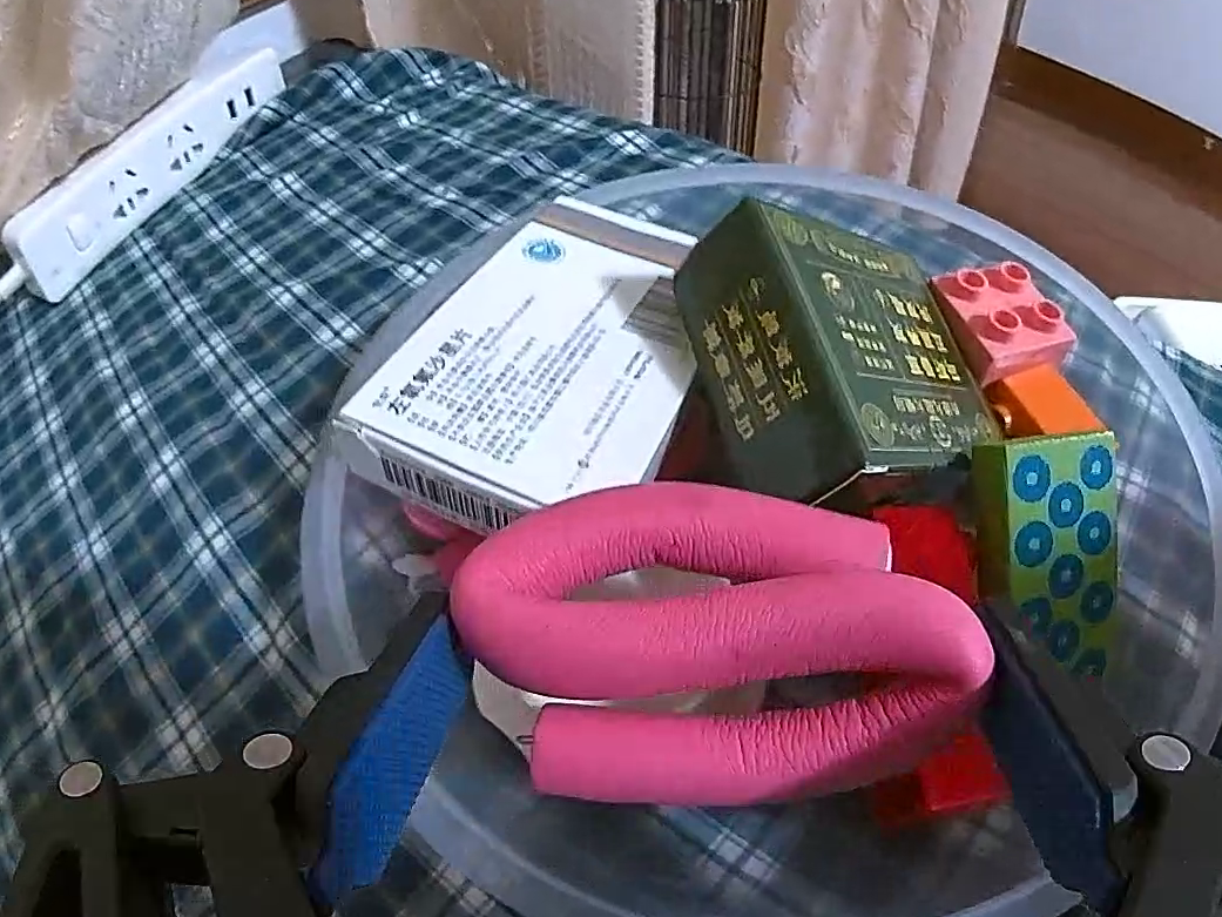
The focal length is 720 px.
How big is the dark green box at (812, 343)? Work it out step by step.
Real span ≈ 6.9 cm
Edges: (744, 200), (887, 500)
Apparent span = √((887 - 744)² + (500 - 200)²) = 332 px
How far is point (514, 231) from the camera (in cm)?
20.4
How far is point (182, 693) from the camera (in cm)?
13.7
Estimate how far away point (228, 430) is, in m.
0.193
